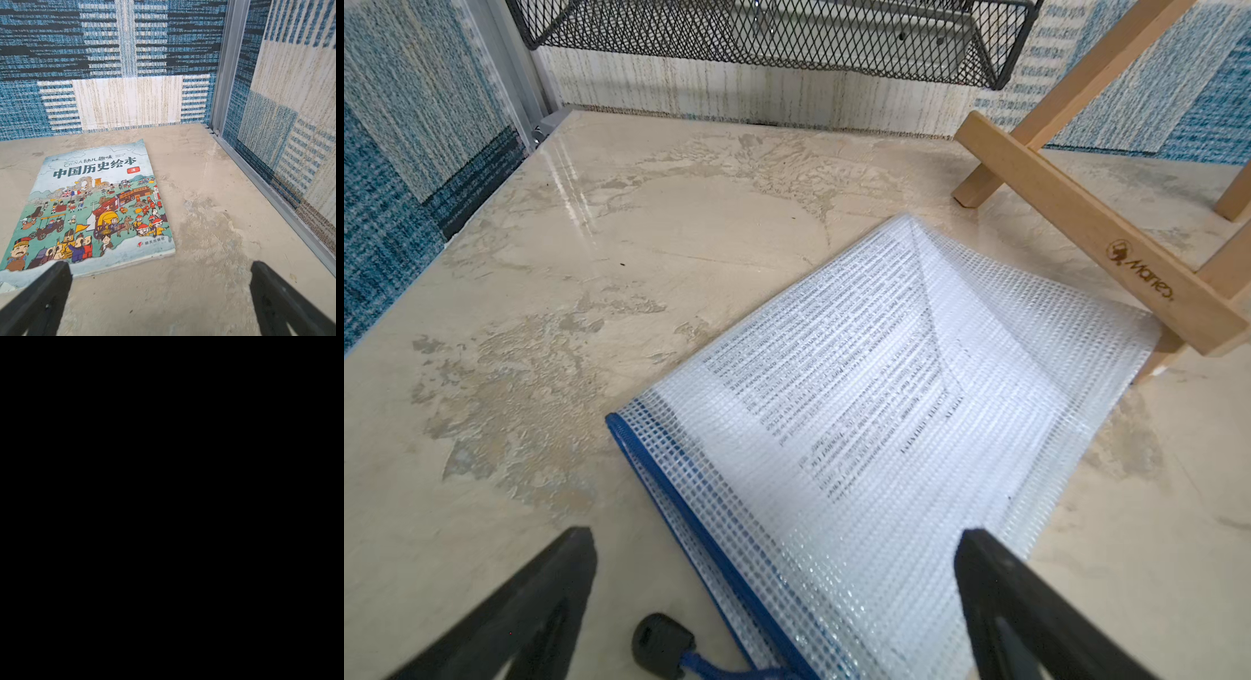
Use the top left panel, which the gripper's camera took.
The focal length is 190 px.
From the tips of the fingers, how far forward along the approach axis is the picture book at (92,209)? Looks like 5.9 in.
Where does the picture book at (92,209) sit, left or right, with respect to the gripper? Pretty sure it's left.
